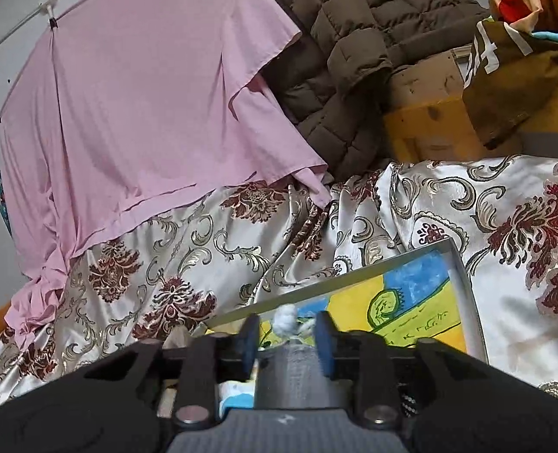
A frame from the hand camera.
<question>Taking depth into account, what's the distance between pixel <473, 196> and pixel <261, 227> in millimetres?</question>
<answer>382</answer>
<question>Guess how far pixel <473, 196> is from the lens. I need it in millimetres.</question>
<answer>313</answer>
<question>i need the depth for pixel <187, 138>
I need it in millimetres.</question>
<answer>958</answer>
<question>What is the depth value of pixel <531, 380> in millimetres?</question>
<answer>137</answer>
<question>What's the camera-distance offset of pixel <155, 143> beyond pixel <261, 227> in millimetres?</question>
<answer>345</answer>
